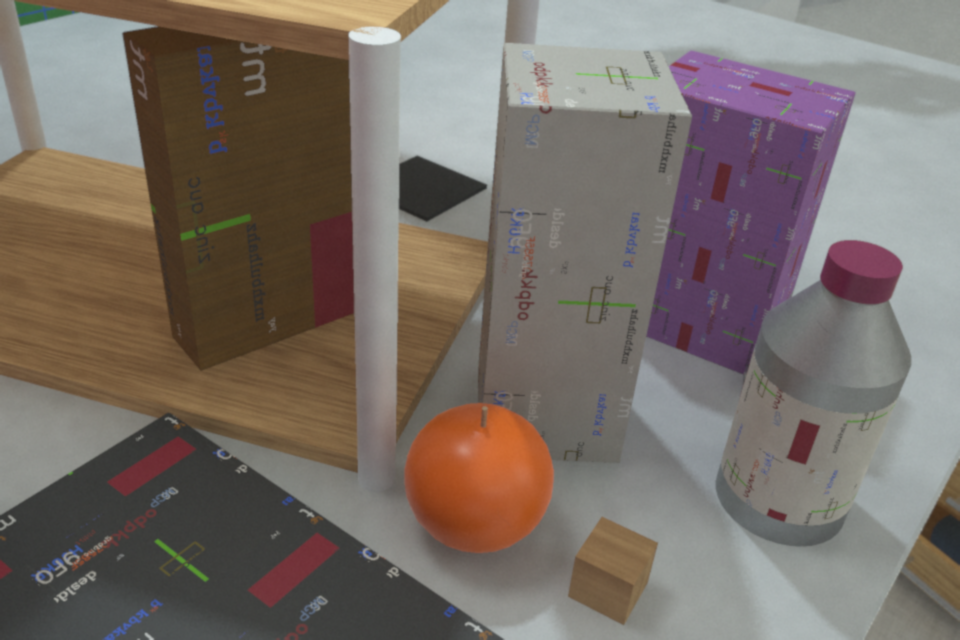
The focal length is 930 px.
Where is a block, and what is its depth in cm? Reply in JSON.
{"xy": [612, 570], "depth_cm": 39.1}
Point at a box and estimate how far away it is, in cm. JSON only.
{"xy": [742, 202], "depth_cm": 49.7}
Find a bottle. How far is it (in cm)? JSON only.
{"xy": [816, 400], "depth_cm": 39.4}
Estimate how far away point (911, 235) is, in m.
0.70
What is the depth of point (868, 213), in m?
0.73
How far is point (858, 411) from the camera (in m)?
0.39
